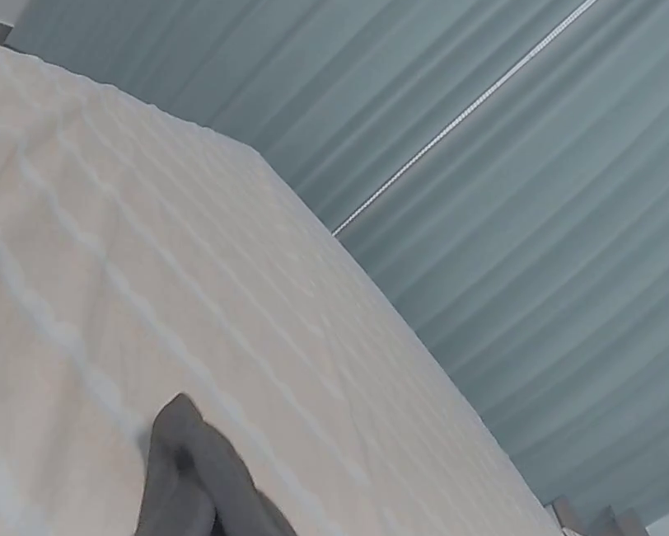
Seen from the camera, the spot at <603, 337> lies at a depth of 1339 mm.
The spot at <239, 312> has a depth from the camera of 357 mm.
The segment joining the spot at <239, 312> and the spot at <21, 111> has a length of 260 mm.
Seen from the camera, the spot at <292, 160> lies at a depth of 1392 mm.
The camera sees the spot at <65, 397> at a depth of 153 mm.
